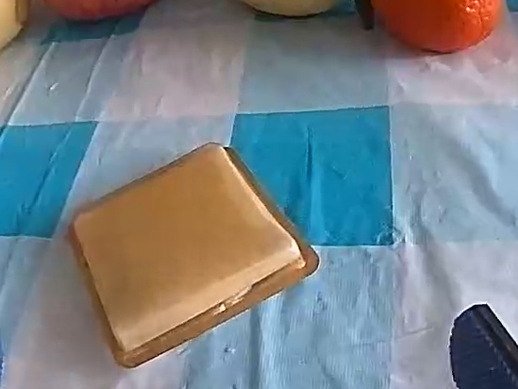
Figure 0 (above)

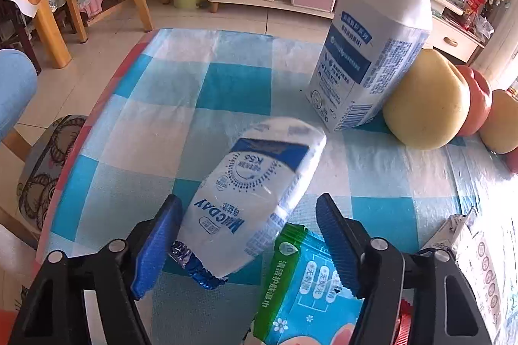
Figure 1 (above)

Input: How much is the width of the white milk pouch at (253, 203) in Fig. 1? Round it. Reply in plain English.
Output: I'd estimate 5 centimeters.
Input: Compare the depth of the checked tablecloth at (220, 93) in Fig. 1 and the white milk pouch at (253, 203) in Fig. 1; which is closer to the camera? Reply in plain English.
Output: the white milk pouch
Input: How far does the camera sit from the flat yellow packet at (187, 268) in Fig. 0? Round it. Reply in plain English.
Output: 16 centimeters from the camera.
